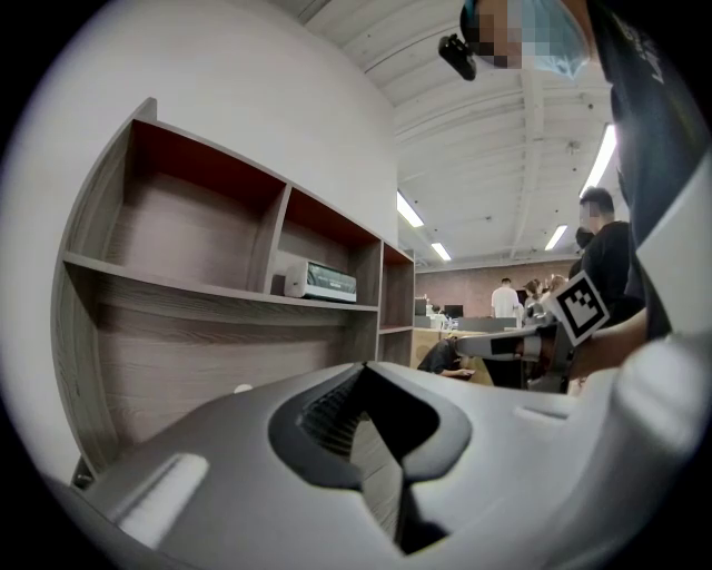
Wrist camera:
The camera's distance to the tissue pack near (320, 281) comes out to 0.35 m.
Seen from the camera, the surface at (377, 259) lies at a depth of 0.49 m.
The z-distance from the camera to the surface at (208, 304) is 0.25 m.
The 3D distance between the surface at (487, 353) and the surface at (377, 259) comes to 0.38 m.
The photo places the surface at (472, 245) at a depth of 3.72 m.
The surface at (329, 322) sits 0.48 m from the camera.
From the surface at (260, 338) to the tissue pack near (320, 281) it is 0.19 m.
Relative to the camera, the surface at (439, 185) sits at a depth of 2.11 m.
